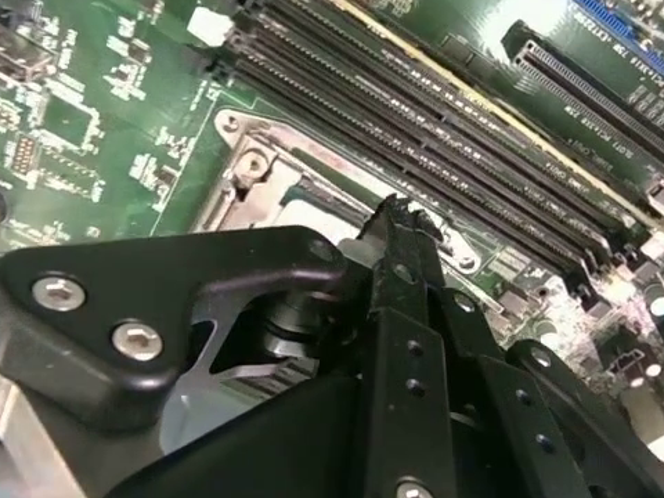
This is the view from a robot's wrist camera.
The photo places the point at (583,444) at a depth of 9.7 cm.
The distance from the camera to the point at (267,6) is 14.9 cm.
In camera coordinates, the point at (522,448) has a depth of 7.6 cm.
